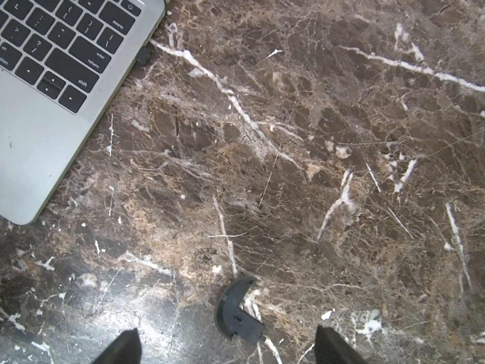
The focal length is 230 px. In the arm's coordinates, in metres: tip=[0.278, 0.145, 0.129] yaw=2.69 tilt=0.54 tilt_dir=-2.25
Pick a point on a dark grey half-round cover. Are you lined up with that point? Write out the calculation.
Dark grey half-round cover: pixel (238, 313)
Where the gripper would land: (211, 278)
Error right in the picture ≈ 0.025 m
Error up in the picture ≈ -0.029 m
Picture right, in the arm's axes = (cos(yaw), sin(yaw)) = (cos(2.69), sin(2.69)) = (-0.900, 0.436)
Picture up, in the arm's axes = (-sin(yaw), cos(yaw)) = (-0.436, -0.900)
Move = error right × picture right + error up × picture up = 0.025 × (-0.900, 0.436) + (-0.029) × (-0.436, -0.900) = (-0.010, 0.037) m
Goal = tip + move = (0.278, 0.145) + (-0.010, 0.037) = (0.268, 0.182) m
Distance to move = √((-0.010)² + 0.037²) = 0.038 m
Lined up (within 0.02 m)? 0.038 ≥ 0.02, so no
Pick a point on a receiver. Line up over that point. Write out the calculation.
Receiver: pixel (144, 56)
Where the gripper would land: (211, 278)
Error right in the picture ≈ -0.060 m
Error up in the picture ≈ 0.176 m
Picture right, in the arm's axes = (cos(yaw), sin(yaw)) = (cos(2.69), sin(2.69)) = (-0.900, 0.436)
Picture up, in the arm's axes = (-sin(yaw), cos(yaw)) = (-0.436, -0.900)
Move = error right × picture right + error up × picture up = -0.060 × (-0.900, 0.436) + 0.176 × (-0.436, -0.900) = (-0.023, -0.185) m
Goal = tip + move = (0.278, 0.145) + (-0.023, -0.185) = (0.255, -0.040) m
Distance to move = √((-0.023)² + (-0.185)²) = 0.186 m
Lined up already (within 0.02 m)? 0.186 ≥ 0.02, so no
